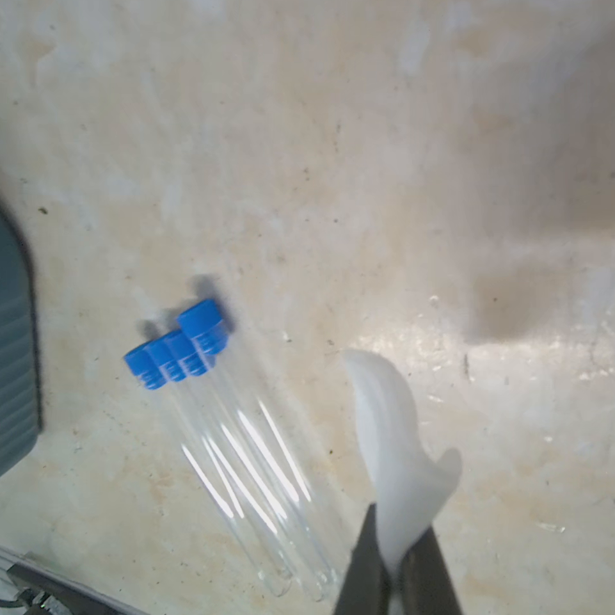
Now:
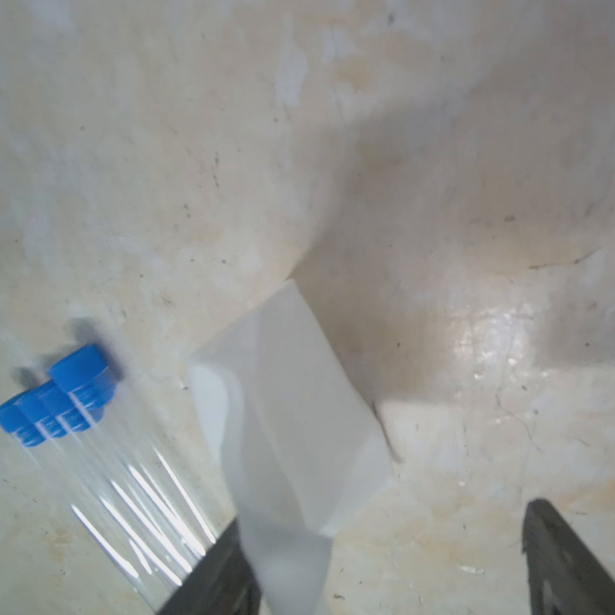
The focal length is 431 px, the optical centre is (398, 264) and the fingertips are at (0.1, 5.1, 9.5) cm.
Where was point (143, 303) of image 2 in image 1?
[258, 260]
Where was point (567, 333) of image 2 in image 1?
out of view
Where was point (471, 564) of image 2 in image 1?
[551, 522]
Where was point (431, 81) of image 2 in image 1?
[547, 45]
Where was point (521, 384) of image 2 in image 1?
out of view
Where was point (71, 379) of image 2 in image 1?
[194, 327]
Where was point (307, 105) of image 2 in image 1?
[426, 73]
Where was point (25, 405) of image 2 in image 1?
[153, 350]
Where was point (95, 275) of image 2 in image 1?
[218, 235]
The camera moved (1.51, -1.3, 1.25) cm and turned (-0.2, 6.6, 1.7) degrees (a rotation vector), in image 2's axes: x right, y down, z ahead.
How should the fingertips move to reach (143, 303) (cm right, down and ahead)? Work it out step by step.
Match in image 1: (258, 260)
Lens distortion: small
Without the rotation = (258, 260) rotated by (0.2, -6.6, -1.7) degrees = (201, 263)
Parallax in x = 201 − 143 = 58 px
Pixels from centre = 201 − 398 = -197 px
Depth = (focal length × move right − pixels from centre × move ahead) / parallax = (431 × 1.51 − (-197) × 1.25) / 58 = (650.81 − (-246.25)) / 58 = 897.06 / 58 = 15.5 cm
Right of the camera = (x − centre x) × depth / focal length = (143 − 398) × 15.5 / 431 = -9.2 cm
Down from the camera = (y − centre y) × depth / focal length = (303 − 264) × 15.5 / 431 = 1.4 cm
From the fingertips = (right, down, depth) − fingertips = (-9.2, 1.4, 15.5) − (0.1, 5.1, 9.5) = (-9.3, -3.7, 6.0) cm
If I closed now, would that point be between the fingertips? no
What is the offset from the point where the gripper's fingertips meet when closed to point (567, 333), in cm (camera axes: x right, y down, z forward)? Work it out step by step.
Match in image 1: out of view, so can't triangulate
Depth by eye ≈ 10.9 cm
Right of the camera = (x − centre x) × depth / focal length = (567 − 398) × 10.9 / 431 = 4.3 cm
Down from the camera = (y − centre y) × depth / focal length = (333 − 264) × 10.9 / 431 = 1.7 cm
From the fingertips = (right, down, depth) − fingertips = (4.3, 1.7, 10.9) − (0.1, 5.1, 9.5) = (4.2, -3.4, 1.4) cm
If I closed now, would that point be between the fingertips? no
